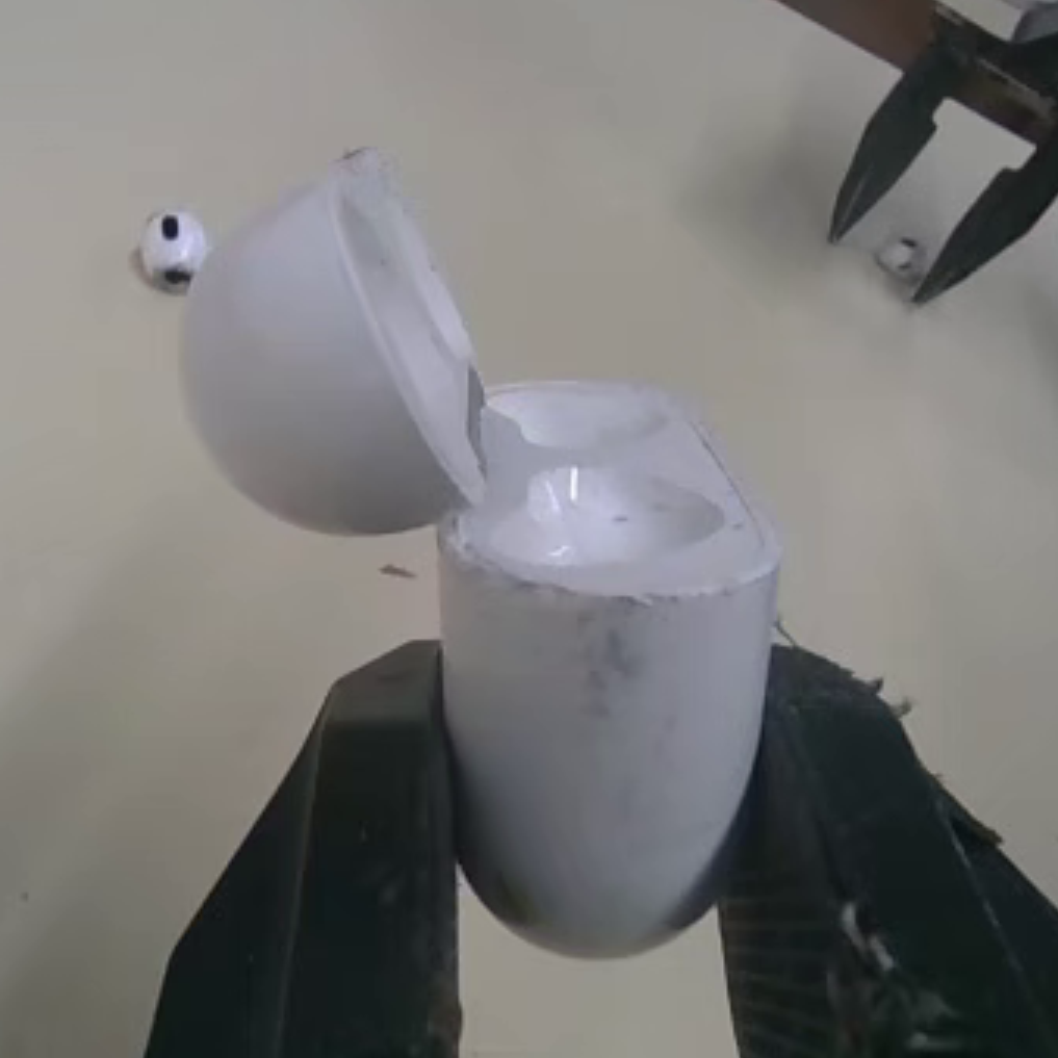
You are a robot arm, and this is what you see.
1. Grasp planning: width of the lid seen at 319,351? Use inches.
Around 0.7 inches.
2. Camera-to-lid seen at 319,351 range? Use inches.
Around 2.7 inches.
